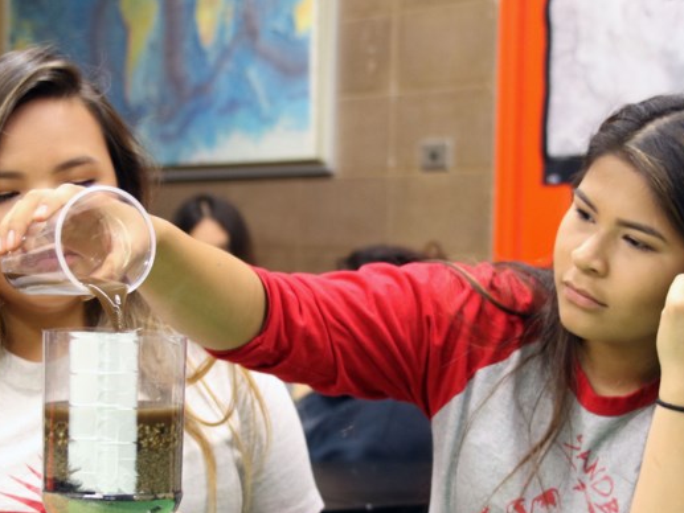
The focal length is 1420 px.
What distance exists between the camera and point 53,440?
3.20ft

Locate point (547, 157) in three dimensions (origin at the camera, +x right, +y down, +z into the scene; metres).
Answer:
(0.59, -0.28, 4.09)

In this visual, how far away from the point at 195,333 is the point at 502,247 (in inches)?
111

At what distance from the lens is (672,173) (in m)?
1.48

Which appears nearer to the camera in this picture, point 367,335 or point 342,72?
point 367,335

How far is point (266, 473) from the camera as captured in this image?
1681mm

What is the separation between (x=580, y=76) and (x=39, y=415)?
274 centimetres

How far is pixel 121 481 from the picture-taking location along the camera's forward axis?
961mm

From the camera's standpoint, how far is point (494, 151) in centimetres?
423

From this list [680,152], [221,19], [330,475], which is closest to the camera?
[680,152]

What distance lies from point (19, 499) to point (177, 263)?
0.33 m

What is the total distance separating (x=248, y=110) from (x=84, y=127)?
3485 mm

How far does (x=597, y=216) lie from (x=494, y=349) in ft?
0.74

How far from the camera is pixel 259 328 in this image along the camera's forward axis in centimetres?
149

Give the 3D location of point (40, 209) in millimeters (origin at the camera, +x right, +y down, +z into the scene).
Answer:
(-258, -40, 1216)

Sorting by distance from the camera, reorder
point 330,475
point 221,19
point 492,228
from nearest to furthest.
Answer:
1. point 330,475
2. point 492,228
3. point 221,19

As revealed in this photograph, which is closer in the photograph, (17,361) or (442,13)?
(17,361)

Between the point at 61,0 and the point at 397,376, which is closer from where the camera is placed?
the point at 397,376

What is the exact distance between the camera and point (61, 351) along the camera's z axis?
97 cm

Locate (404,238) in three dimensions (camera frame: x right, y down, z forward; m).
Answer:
(0.20, -0.06, 4.51)

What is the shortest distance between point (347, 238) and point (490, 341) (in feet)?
10.1

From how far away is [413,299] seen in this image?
5.38 feet

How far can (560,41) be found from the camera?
406 cm
